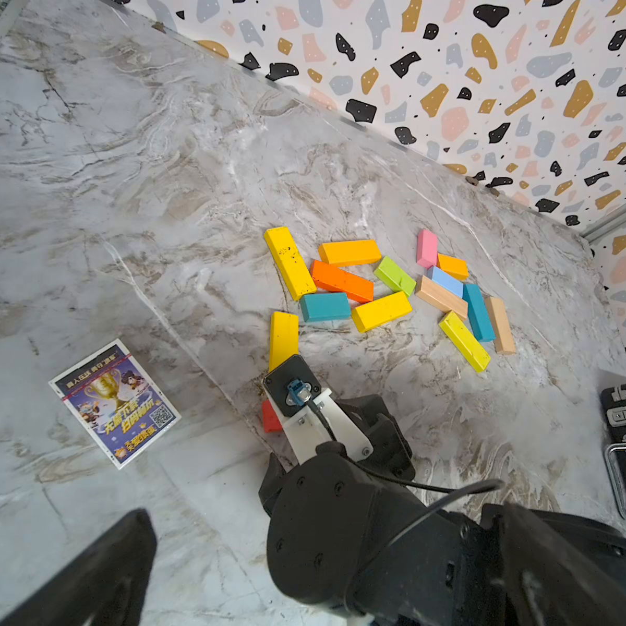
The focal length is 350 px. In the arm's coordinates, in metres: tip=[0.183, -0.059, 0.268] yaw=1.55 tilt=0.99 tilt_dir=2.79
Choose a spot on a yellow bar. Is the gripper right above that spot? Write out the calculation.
Yellow bar: at (392, 307)
Going straight down, the gripper lands at: (193, 513)
Error right in the picture ≈ 0.218 m
Error up in the picture ≈ 0.230 m
Picture right, in the arm's axes = (cos(yaw), sin(yaw)) = (cos(1.55), sin(1.55)) = (0.021, 1.000)
Picture up, in the arm's axes = (-sin(yaw), cos(yaw)) = (-1.000, 0.021)
Move = error right × picture right + error up × picture up = 0.218 × (0.021, 1.000) + 0.230 × (-1.000, 0.021) = (-0.225, 0.223) m
New position = tip + move = (0.183, -0.059) + (-0.225, 0.223) = (-0.042, 0.164) m
Distance to move = √((-0.225)² + 0.223²) = 0.317 m
Lined up (within 0.02 m)? 0.317 ≥ 0.02, so no
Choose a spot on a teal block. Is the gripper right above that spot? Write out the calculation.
Teal block: at (323, 307)
Going straight down, the gripper lands at: (193, 513)
Error right in the picture ≈ 0.116 m
Error up in the picture ≈ 0.207 m
Picture right, in the arm's axes = (cos(yaw), sin(yaw)) = (cos(1.55), sin(1.55)) = (0.021, 1.000)
Picture up, in the arm's axes = (-sin(yaw), cos(yaw)) = (-1.000, 0.021)
Move = error right × picture right + error up × picture up = 0.116 × (0.021, 1.000) + 0.207 × (-1.000, 0.021) = (-0.205, 0.120) m
New position = tip + move = (0.183, -0.059) + (-0.205, 0.120) = (-0.022, 0.061) m
Distance to move = √((-0.205)² + 0.120²) = 0.238 m
Lined up (within 0.02 m)? 0.238 ≥ 0.02, so no
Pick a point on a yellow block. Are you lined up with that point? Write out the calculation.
Yellow block: at (281, 244)
Going straight down, the gripper lands at: (193, 513)
Error right in the picture ≈ 0.059 m
Error up in the picture ≈ 0.276 m
Picture right, in the arm's axes = (cos(yaw), sin(yaw)) = (cos(1.55), sin(1.55)) = (0.021, 1.000)
Picture up, in the arm's axes = (-sin(yaw), cos(yaw)) = (-1.000, 0.021)
Move = error right × picture right + error up × picture up = 0.059 × (0.021, 1.000) + 0.276 × (-1.000, 0.021) = (-0.275, 0.065) m
New position = tip + move = (0.183, -0.059) + (-0.275, 0.065) = (-0.092, 0.006) m
Distance to move = √((-0.275)² + 0.065²) = 0.283 m
Lined up (within 0.02 m)? 0.283 ≥ 0.02, so no
